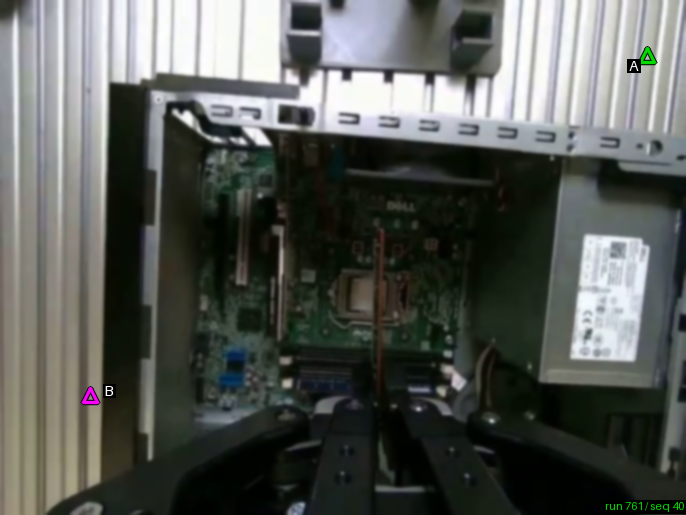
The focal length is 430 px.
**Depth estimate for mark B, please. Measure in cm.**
40.9

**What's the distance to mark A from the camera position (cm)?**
39.8

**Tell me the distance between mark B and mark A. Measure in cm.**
62.8

